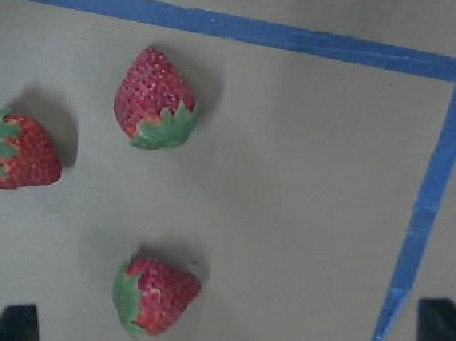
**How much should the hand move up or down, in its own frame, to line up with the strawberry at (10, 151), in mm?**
Shift 27 mm up.

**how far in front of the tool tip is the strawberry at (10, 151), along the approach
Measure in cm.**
Approx. 8.1 cm.

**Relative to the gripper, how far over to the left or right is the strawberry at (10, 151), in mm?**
About 77 mm to the left, I think.

